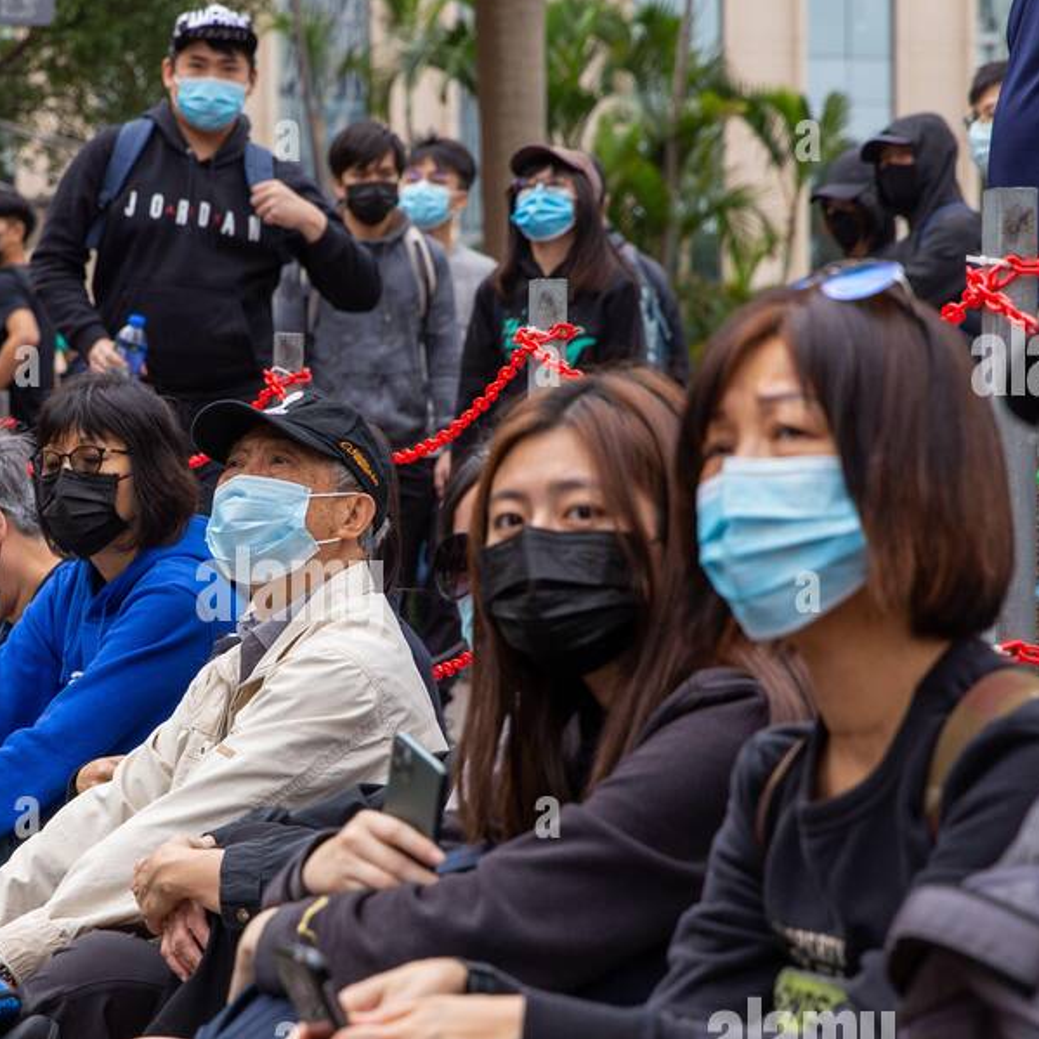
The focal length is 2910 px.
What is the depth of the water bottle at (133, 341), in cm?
838.3
